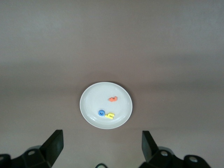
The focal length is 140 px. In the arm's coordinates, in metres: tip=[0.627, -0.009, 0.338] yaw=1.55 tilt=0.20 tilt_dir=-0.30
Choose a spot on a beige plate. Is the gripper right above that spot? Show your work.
Beige plate: at (87, 94)
Spot straight below the gripper: (114, 72)
Gap right in the image ≈ -0.099 m
Gap up in the image ≈ -0.087 m
Image right, in the arm's axes = (cos(yaw), sin(yaw)) = (cos(1.55), sin(1.55)) = (0.021, 1.000)
Image up, in the arm's axes = (-sin(yaw), cos(yaw)) = (-1.000, 0.021)
Move = gap right × image right + gap up × image up = -0.099 × (0.021, 1.000) + (-0.087) × (-1.000, 0.021) = (0.085, -0.101) m
Target = tip + move = (0.627, -0.009) + (0.085, -0.101) = (0.712, -0.110) m
Length of the move = √(0.085² + (-0.101)²) = 0.132 m
Lined up (within 0.02 m)? 0.132 ≥ 0.02, so no
